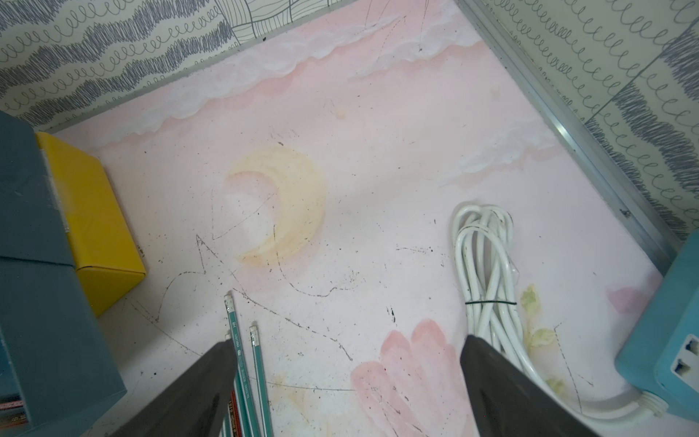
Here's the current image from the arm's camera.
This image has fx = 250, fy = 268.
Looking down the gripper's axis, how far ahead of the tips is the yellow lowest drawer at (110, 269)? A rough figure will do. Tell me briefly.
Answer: 14 centimetres or so.
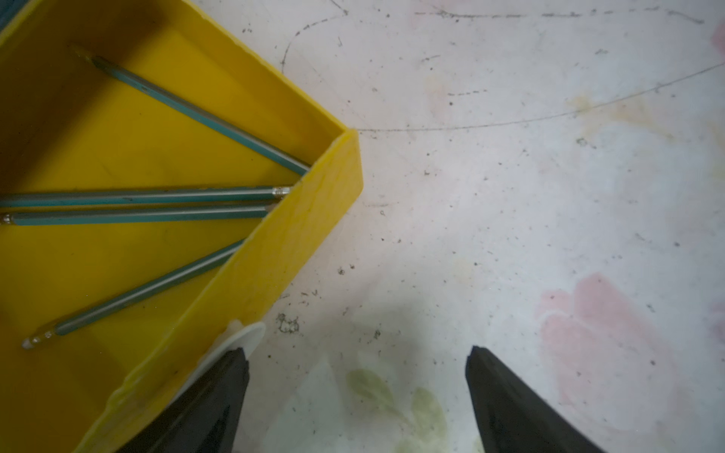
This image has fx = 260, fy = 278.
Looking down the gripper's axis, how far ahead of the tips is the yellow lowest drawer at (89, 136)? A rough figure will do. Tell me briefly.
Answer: 10 centimetres or so.
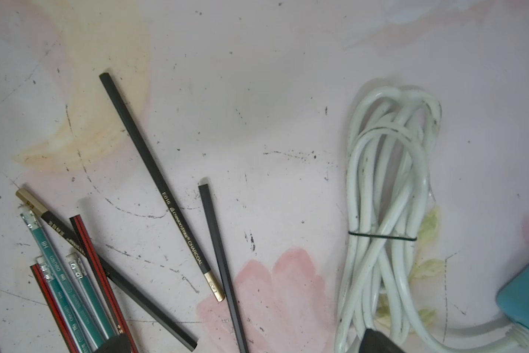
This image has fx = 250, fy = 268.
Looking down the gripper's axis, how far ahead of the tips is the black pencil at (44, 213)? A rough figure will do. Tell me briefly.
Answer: 10 centimetres or so.
